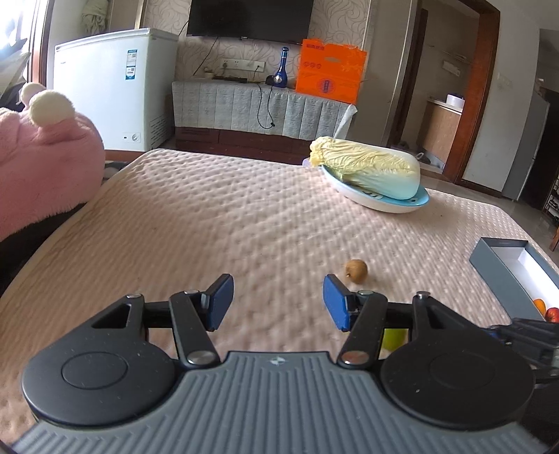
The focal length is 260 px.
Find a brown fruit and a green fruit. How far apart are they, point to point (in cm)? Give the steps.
Brown fruit: at (356, 271), depth ≈ 24.3 cm
Green fruit: at (395, 339), depth ≈ 17.1 cm
Difference across the image ≈ 4.4 cm
Depth difference = 24.3 - 17.1 = 7.2 cm
Total distance = √(difference across the image² + depth difference²) = √(4.4² + 7.2²) = 8.4 cm
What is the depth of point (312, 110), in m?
1.573
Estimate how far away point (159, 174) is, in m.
0.381
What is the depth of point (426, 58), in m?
2.594
